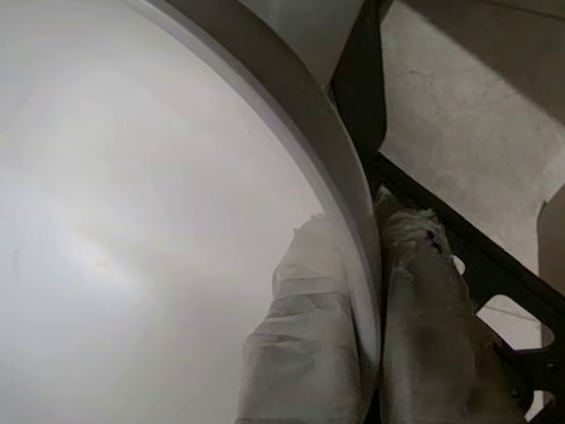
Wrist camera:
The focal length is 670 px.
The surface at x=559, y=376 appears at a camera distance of 28.4cm.
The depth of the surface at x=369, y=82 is 48.3cm.
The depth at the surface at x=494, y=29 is 63.5cm.
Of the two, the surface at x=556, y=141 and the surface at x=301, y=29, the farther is the surface at x=556, y=141.
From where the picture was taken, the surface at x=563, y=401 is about 28.9cm away.
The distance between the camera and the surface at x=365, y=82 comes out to 48.3cm.
